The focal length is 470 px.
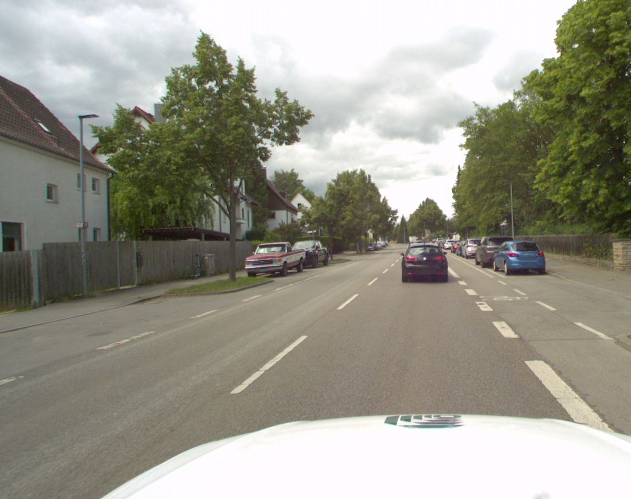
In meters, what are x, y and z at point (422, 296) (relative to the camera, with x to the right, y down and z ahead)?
(2.95, 1.27, 12.40)

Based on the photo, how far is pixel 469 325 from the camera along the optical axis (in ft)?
26.2

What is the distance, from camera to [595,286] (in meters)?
13.2

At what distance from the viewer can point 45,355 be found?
8.43 meters

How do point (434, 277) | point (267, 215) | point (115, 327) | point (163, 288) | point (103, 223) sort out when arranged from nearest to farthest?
point (115, 327) < point (434, 277) < point (163, 288) < point (103, 223) < point (267, 215)

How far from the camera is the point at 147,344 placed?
8.62 meters

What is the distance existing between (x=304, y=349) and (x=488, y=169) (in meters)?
37.5

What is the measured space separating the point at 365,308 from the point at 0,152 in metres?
17.8

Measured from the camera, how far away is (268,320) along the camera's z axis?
1009 cm

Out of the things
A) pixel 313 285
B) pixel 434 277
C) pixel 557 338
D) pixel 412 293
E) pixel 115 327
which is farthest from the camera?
pixel 313 285

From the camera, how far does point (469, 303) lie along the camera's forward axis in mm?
10645

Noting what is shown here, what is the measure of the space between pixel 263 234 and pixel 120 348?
35.8 meters

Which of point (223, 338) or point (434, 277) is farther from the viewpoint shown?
point (434, 277)

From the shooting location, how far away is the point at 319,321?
9328mm

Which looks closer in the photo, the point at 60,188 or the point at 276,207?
the point at 60,188

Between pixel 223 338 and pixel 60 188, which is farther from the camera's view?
pixel 60 188

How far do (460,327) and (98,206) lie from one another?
1006 inches

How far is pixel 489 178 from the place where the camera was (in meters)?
40.2

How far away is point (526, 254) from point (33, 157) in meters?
21.8

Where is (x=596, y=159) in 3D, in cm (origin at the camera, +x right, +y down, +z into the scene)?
(1190, -378, 1776)

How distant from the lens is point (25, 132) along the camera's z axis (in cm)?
2464

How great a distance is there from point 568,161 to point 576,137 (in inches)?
89.6

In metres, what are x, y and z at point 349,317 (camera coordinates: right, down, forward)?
(0.76, 1.34, 9.46)
